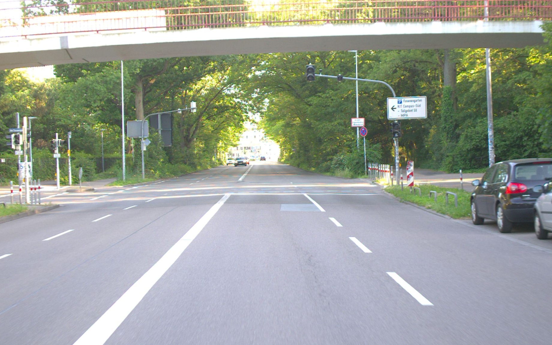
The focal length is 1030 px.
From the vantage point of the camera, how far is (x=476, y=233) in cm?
2124

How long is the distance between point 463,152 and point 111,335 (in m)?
60.4

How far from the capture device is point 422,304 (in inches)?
425

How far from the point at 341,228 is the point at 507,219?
3456 mm

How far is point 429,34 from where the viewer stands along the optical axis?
113ft

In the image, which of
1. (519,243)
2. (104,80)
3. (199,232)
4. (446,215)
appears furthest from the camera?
(104,80)

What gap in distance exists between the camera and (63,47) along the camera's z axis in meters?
33.8

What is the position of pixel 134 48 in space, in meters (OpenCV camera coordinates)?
(-4.75, -4.13, 34.42)

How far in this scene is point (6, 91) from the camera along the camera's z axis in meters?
76.8

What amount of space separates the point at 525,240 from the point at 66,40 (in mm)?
19331

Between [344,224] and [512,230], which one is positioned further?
[344,224]

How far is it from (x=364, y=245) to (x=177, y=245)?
3.24 meters

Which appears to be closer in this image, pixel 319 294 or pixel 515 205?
pixel 319 294

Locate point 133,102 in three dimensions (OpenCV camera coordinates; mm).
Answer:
(-9915, -4837, 71763)

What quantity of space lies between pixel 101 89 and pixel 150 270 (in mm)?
61318

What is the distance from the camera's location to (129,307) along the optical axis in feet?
34.0

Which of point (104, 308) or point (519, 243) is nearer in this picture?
point (104, 308)

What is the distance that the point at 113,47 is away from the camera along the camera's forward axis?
112 ft

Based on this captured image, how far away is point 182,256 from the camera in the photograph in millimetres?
15575

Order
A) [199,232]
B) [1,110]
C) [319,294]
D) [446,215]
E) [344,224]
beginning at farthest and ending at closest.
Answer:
[1,110] → [446,215] → [344,224] → [199,232] → [319,294]

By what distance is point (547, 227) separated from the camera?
1921 centimetres

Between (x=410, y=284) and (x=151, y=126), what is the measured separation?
216ft

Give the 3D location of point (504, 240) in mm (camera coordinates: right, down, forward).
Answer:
(4305, 1271, 19455)
